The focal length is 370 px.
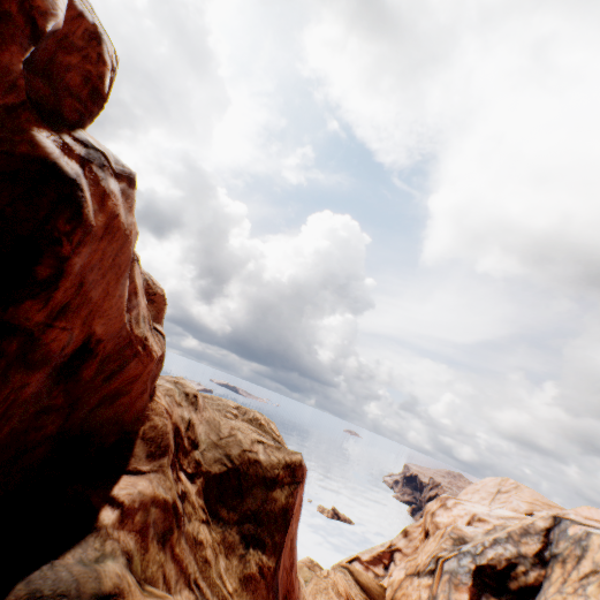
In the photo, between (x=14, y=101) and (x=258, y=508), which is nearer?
(x=14, y=101)

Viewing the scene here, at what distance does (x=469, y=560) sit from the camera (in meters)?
23.0

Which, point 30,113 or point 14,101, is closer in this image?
point 14,101

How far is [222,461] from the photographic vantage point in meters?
12.4

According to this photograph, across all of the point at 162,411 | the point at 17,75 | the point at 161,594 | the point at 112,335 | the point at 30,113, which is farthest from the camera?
the point at 162,411

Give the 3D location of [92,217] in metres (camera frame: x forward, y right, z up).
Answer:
(5.54, -3.19, 1.26)

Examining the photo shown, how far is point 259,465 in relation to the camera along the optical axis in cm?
1292

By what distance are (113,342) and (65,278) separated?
2.99 metres

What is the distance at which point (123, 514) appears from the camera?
22.1 ft

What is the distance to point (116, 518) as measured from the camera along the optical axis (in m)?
6.52

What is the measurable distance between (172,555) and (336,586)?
77.6ft

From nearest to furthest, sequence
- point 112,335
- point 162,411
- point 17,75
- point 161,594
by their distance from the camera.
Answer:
point 17,75 → point 161,594 → point 112,335 → point 162,411

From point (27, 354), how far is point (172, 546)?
207 inches

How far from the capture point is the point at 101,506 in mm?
6487

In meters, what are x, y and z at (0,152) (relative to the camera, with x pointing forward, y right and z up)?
(4.28, -3.57, 1.75)

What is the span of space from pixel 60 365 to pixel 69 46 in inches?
210

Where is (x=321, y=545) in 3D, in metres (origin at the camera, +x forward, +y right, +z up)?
(77.04, 4.46, -51.86)

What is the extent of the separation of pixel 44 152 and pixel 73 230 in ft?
3.39

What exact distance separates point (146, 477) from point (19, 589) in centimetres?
348

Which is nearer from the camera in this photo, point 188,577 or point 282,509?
point 188,577

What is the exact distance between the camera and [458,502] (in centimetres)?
3303

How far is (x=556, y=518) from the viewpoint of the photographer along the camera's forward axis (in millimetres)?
22233

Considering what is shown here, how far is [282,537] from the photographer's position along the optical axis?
1129 centimetres
